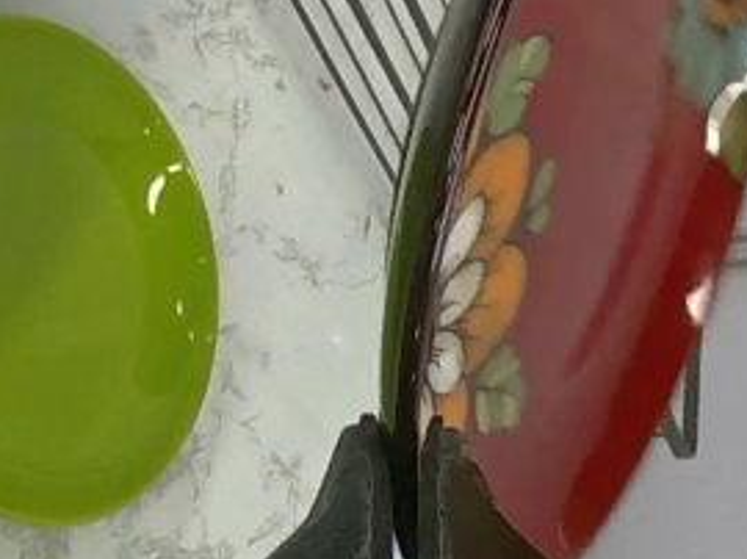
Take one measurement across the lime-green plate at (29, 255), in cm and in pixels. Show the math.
Physical size ≈ 14.7 cm
Opposite edges: (4, 19), (54, 525)
Size in the image = √((54 - 4)² + (525 - 19)²) = 508 px
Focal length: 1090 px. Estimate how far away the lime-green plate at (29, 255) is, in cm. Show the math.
Depth = focal length × physical size / size in the image = 1090 × 14.7 / 508 = 31.5 cm
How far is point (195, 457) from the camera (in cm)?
39.8
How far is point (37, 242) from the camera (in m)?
0.327
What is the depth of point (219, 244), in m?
0.425
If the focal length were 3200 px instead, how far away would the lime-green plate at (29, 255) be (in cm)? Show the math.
Depth = focal length × physical size / size in the image = 3200 × 14.7 / 508 = 92.6 cm
